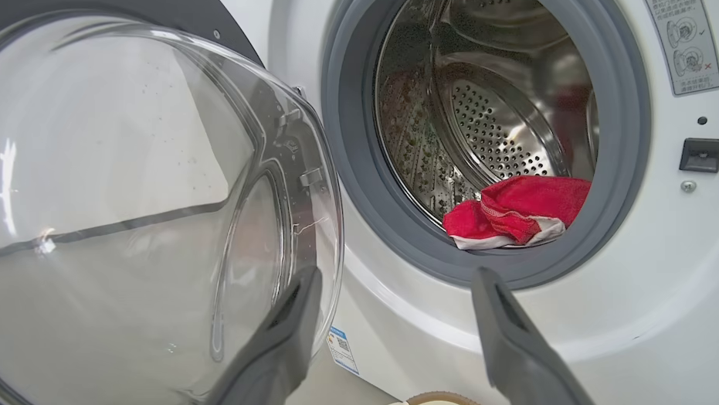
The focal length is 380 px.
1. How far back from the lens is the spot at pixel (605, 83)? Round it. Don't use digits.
twenty-four centimetres
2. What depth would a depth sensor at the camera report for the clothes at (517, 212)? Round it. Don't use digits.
forty-two centimetres
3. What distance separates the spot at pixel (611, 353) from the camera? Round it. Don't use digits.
thirty centimetres
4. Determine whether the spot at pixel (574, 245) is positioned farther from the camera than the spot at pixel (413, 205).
no
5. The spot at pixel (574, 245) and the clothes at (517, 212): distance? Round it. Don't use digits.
eleven centimetres
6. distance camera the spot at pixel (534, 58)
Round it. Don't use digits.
fifty-six centimetres
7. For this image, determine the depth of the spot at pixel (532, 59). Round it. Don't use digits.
fifty-seven centimetres
